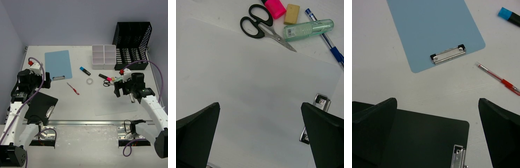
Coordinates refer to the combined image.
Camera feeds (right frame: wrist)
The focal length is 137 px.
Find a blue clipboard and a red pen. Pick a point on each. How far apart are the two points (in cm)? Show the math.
Blue clipboard: pixel (434, 31), depth ≈ 38.6 cm
Red pen: pixel (500, 79), depth ≈ 35.7 cm
Difference across the image ≈ 22.0 cm
Depth difference = 38.6 - 35.7 = 2.9 cm
Distance = sqrt(difference across the image^2 + depth difference^2) = sqrt(22.0^2 + 2.9^2) = 22.2 cm
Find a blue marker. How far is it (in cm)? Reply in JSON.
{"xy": [516, 19], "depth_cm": 37.9}
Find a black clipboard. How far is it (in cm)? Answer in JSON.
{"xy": [424, 139], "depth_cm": 32.8}
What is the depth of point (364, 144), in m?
0.089
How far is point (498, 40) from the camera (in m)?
0.382
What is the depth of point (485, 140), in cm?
33.1
